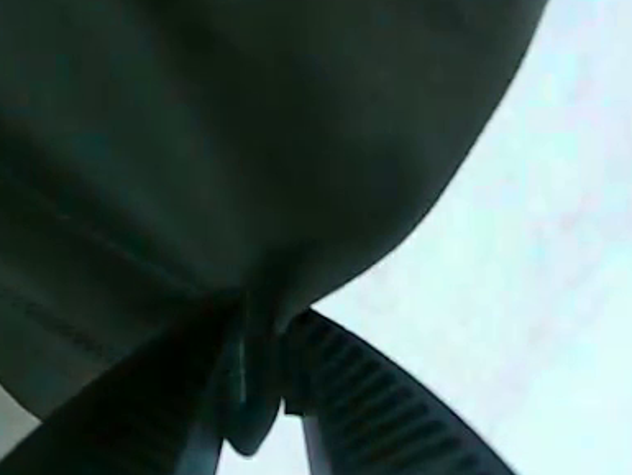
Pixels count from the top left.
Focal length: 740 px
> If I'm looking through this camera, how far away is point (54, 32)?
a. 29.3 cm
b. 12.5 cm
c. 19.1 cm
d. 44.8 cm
b
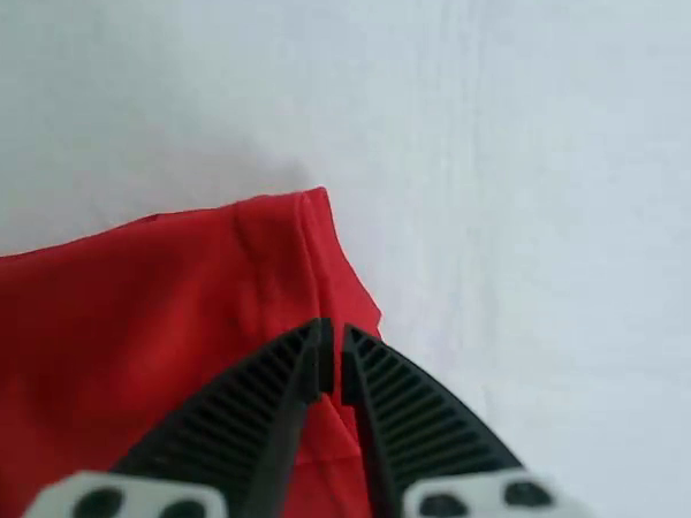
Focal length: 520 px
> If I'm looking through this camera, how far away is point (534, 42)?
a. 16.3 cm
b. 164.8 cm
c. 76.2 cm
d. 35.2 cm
a
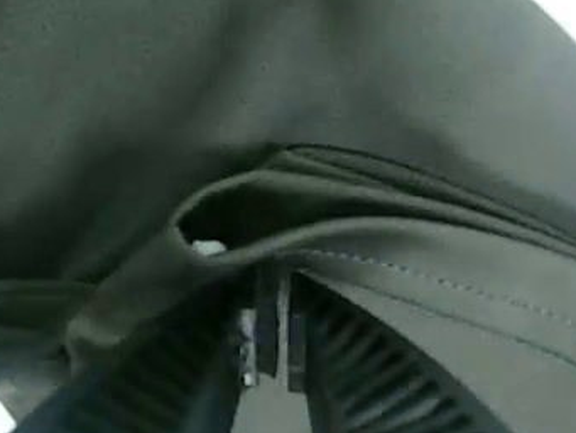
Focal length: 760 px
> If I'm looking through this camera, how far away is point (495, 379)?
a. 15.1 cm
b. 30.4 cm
a
